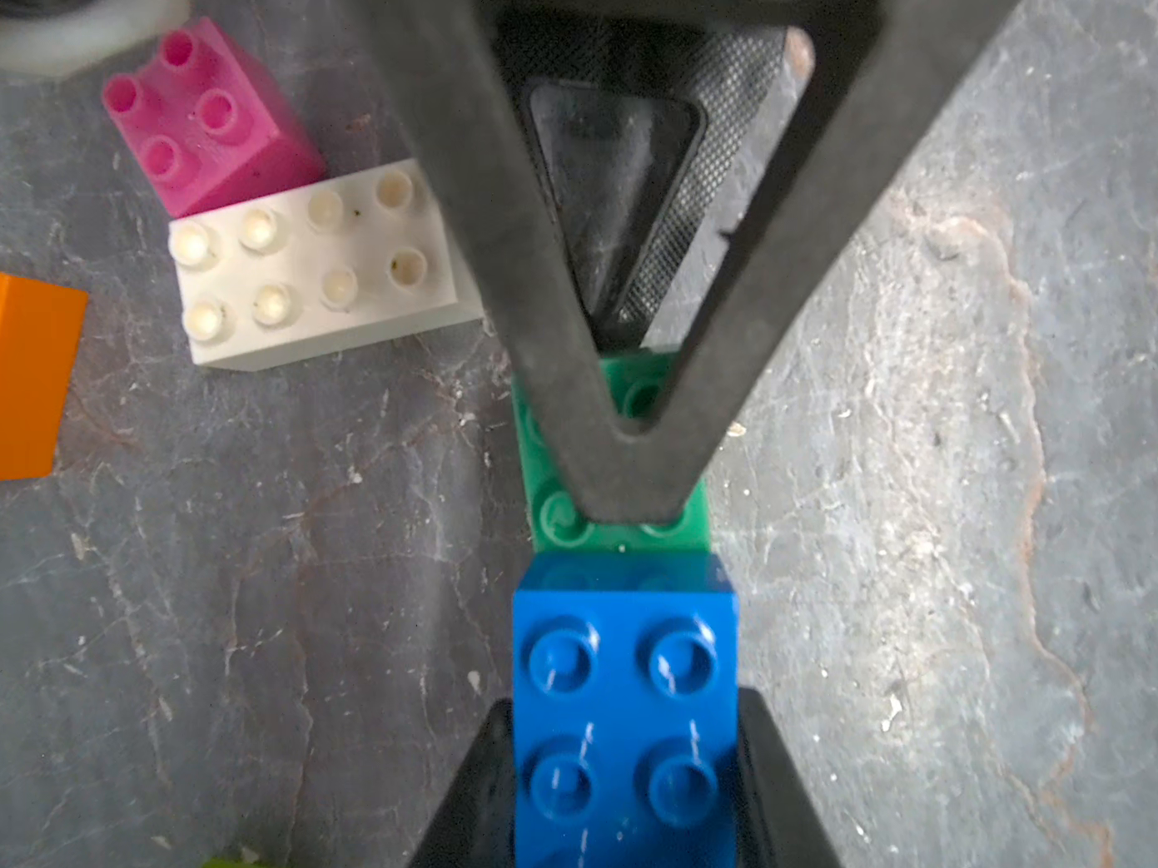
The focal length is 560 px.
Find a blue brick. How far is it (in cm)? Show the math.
Pixel: (624, 622)
Edge pixels: (515, 744), (736, 744)
Apparent size = 736 - 515 = 221 px
Real size ≈ 3.0 cm
Depth = focal length × real size / apparent size = 560 × 3.0 / 221 = 7.6 cm
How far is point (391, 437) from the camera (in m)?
0.143
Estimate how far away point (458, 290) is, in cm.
12.9
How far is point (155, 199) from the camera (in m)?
0.148
